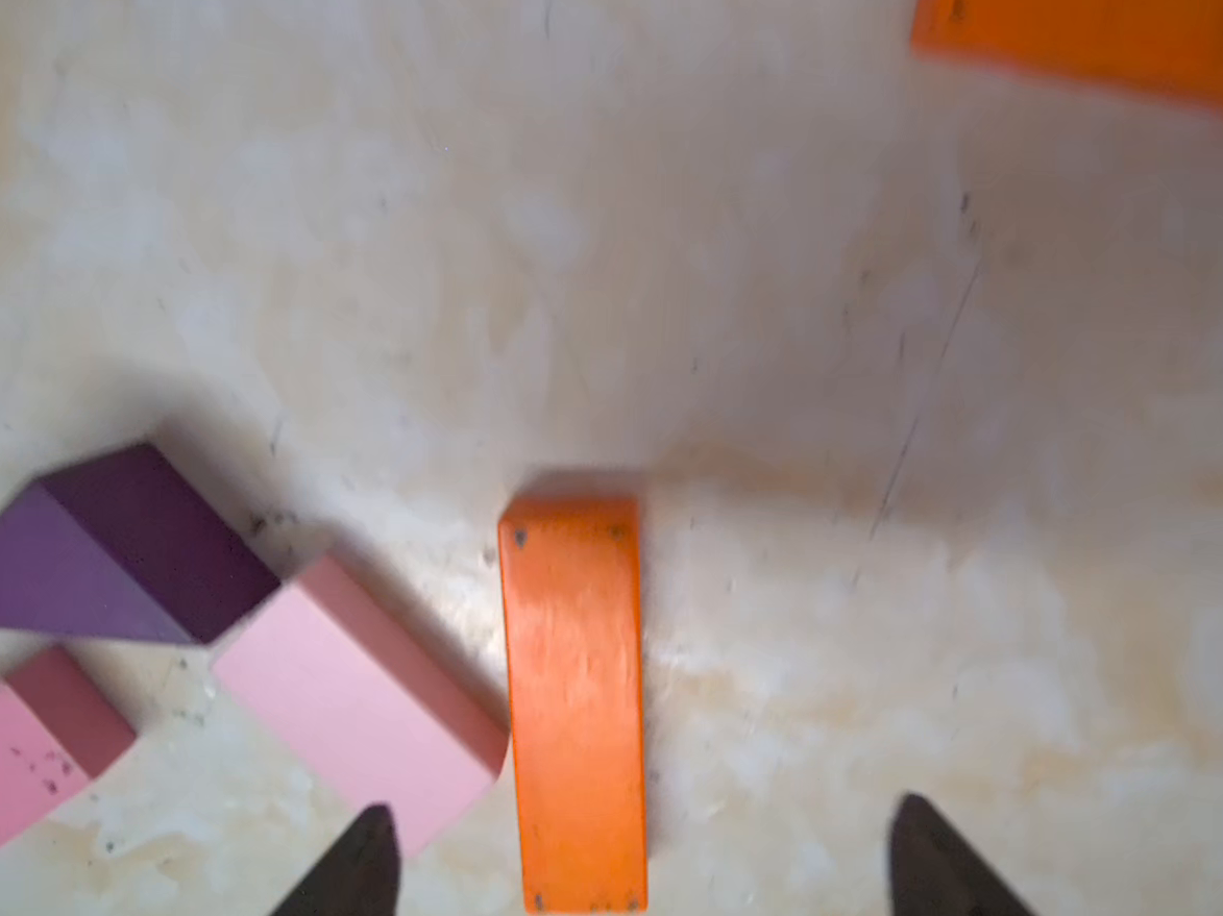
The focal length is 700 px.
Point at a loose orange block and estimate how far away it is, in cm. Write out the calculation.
Location: (573, 708)
Edges: (509, 703), (643, 701)
Apparent span = sqrt((643 - 509)^2 + (703 - 701)^2) = 134 px
True span: about 2.9 cm
Depth = focal length * true span / apparent span = 700 * 2.9 / 134 = 15.1 cm
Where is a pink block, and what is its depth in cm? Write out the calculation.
Location: (360, 708)
Edges: (265, 607), (468, 808)
Apparent span = sqrt((468 - 265)^2 + (808 - 607)^2) = 286 px
True span: about 6.0 cm
Depth = focal length * true span / apparent span = 700 * 6.0 / 286 = 14.7 cm
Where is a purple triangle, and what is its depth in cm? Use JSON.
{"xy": [99, 556], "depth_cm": 13.0}
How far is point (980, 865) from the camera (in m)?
0.083
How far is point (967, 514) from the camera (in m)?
0.158
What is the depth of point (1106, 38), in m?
0.127
